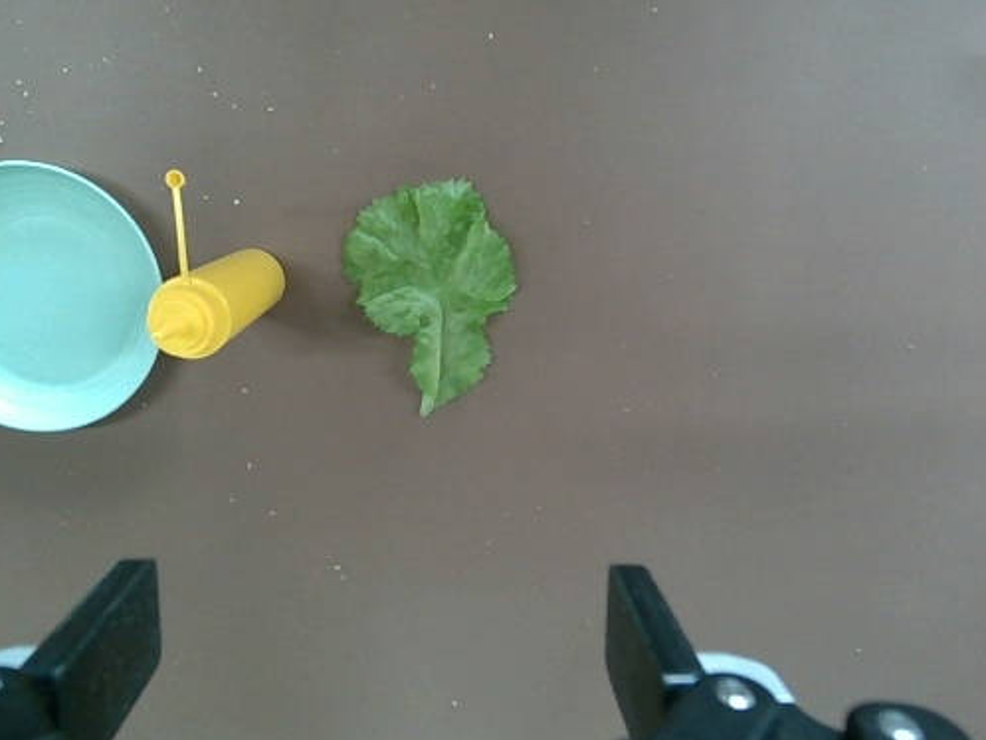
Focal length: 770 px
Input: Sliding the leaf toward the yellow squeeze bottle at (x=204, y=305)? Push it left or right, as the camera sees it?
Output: left
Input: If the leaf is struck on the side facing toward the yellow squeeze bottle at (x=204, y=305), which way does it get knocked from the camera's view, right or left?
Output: right
